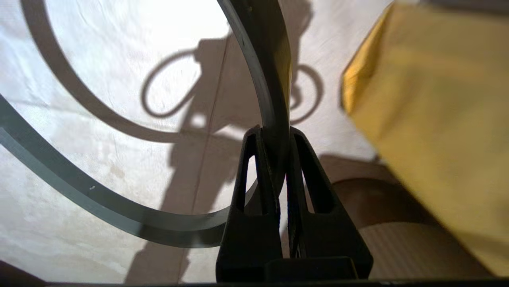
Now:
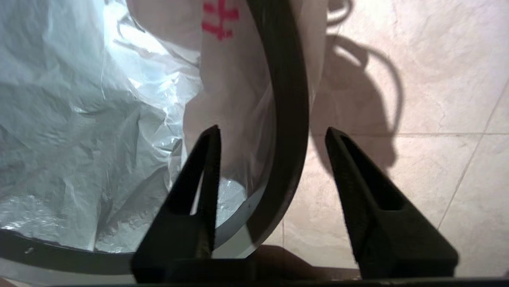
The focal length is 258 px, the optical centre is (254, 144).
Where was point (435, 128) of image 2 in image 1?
[157, 119]
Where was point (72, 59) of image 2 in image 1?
out of view
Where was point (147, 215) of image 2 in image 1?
out of view
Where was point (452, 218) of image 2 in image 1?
hidden
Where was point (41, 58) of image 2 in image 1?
out of view
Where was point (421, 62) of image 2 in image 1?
[123, 31]
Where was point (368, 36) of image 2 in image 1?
out of view
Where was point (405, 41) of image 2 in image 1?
out of view
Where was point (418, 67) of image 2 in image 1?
[121, 37]
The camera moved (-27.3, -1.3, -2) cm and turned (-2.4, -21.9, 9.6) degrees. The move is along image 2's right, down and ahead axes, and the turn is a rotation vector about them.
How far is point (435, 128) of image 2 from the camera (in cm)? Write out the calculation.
Match in image 1: (157, 119)
Lens distortion: small
Without the rotation = (157, 119) rotated by (2.4, 21.9, -9.6) degrees = (256, 118)
Disparity in x = 256 - 435 = -179 px
Pixels from centre = 256 - 254 = 2 px
Depth = (focal length × move right - pixels from centre × move ahead) / disparity = (258 × (-27.3) - 2 × (-2)) / (-179) = (-7043.4 - (-4)) / (-179) = -7039.4 / (-179) = 39.3 cm
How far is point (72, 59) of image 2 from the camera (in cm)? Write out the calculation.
Match in image 1: out of view, so can't triangulate
Depth ≈ 19.7 cm
